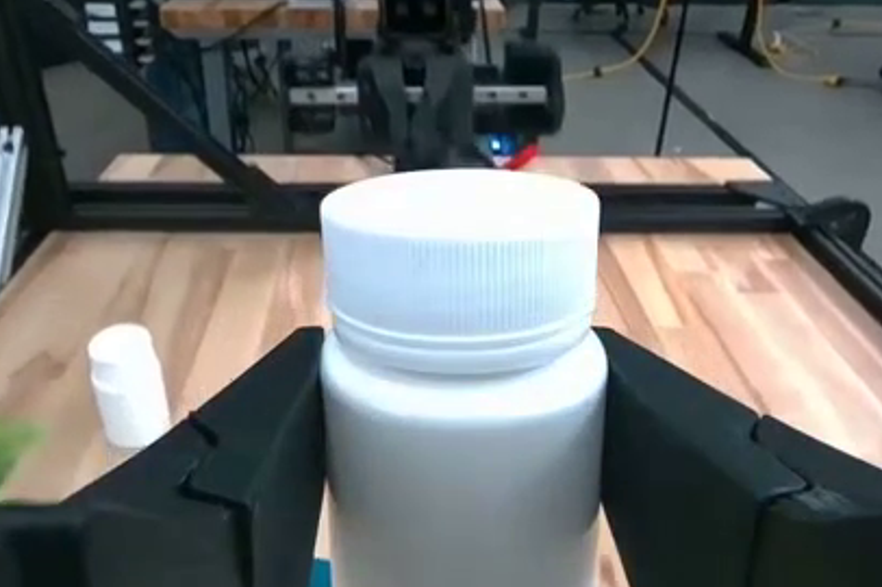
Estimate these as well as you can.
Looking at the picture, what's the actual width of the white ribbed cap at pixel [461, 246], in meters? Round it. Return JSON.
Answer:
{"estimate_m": 0.03}
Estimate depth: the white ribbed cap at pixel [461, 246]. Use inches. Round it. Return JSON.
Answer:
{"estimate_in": 3}
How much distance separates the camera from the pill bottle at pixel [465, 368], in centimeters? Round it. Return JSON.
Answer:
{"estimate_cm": 8}
